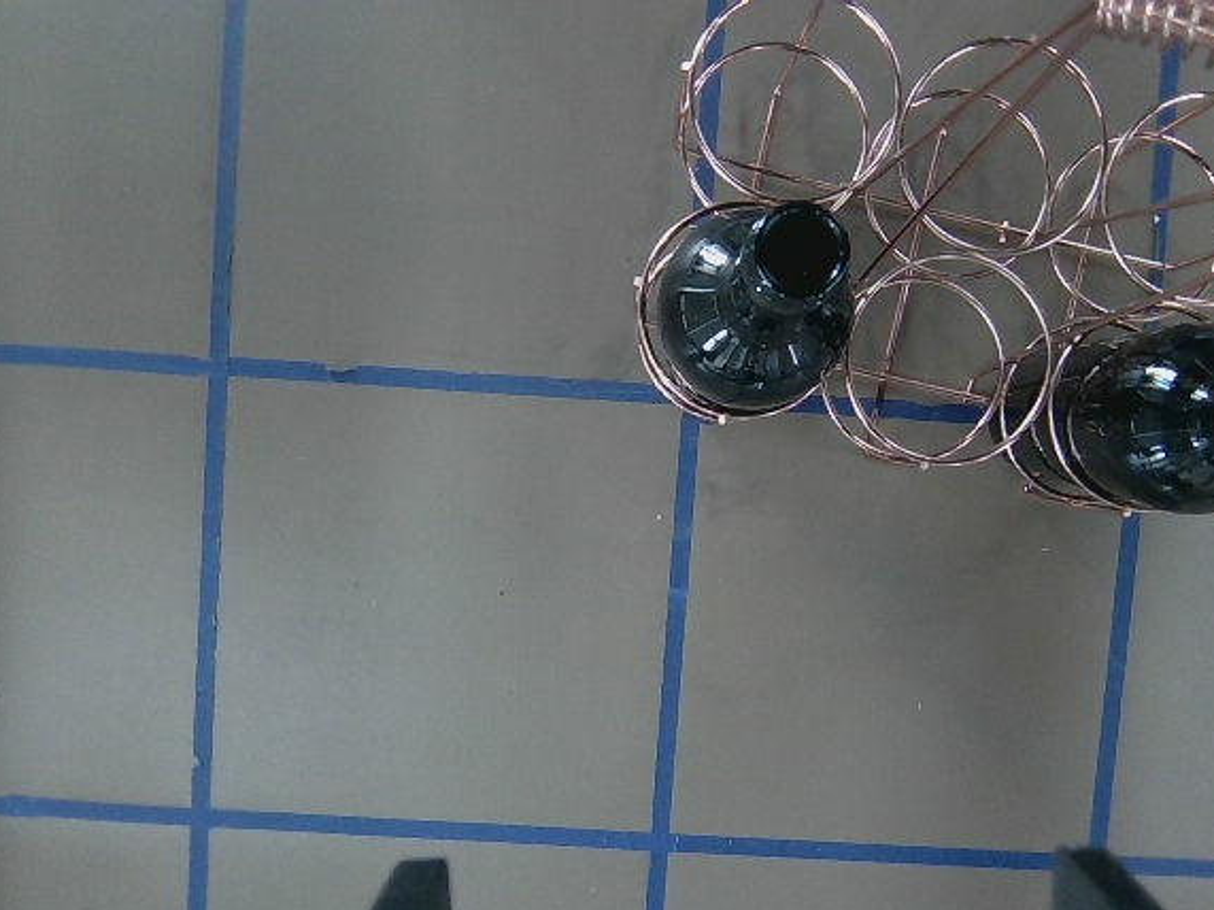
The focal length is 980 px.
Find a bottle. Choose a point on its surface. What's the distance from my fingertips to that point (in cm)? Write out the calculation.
Where the fingertips would meet: pixel (746, 873), depth ≈ 16.0 cm
Bottle: pixel (755, 292), depth ≈ 26.3 cm
Ahead = object depth - fingertip depth = 26.3 - 16.0 = 10.3 cm
Right of the fingertips ≈ 0.9 cm
Down from the fingertips ≈ -11.7 cm
Straight-line distance = √(ahead² + right² + down²) = √(10.3² + 0.9² + (-11.7)²) = 15.6 cm
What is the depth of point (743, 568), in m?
0.521
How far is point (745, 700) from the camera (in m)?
0.526
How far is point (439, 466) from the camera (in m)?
0.513
